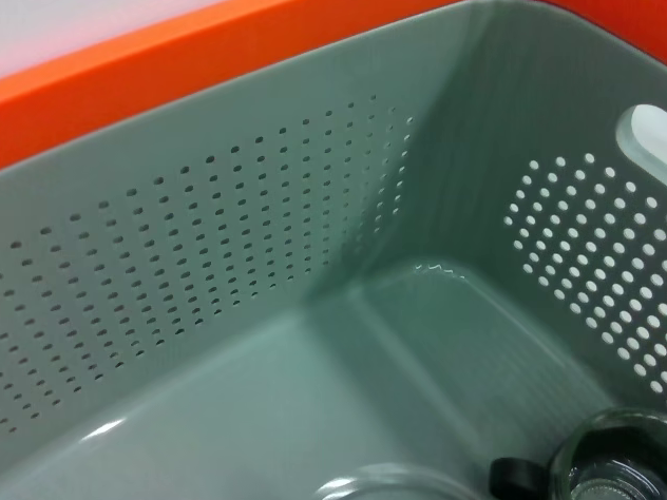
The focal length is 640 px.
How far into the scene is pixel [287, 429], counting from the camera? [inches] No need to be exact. approximately 13 in
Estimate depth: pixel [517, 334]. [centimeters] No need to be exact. approximately 35 cm
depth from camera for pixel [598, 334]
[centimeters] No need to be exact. approximately 32 cm
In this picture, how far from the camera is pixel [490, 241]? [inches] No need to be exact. approximately 13 in
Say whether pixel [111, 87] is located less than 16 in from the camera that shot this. yes
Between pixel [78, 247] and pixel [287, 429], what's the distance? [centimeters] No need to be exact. approximately 15 cm
